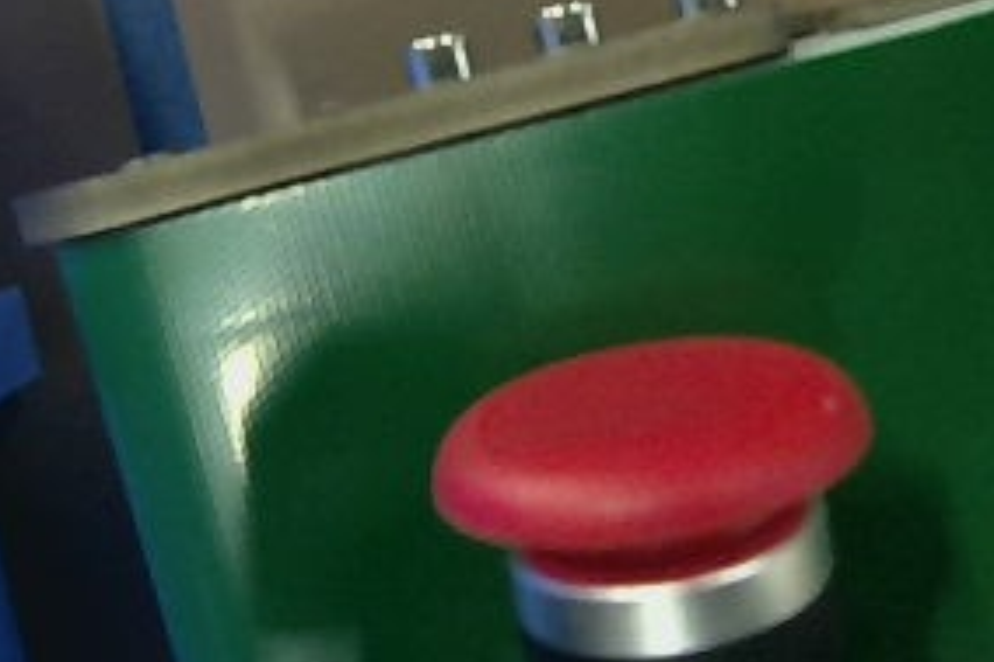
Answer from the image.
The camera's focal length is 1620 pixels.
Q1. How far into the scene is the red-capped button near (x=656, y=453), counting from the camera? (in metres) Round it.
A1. About 0.15 m from the camera.

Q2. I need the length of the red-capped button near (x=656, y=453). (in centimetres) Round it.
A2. Estimated 4 cm.

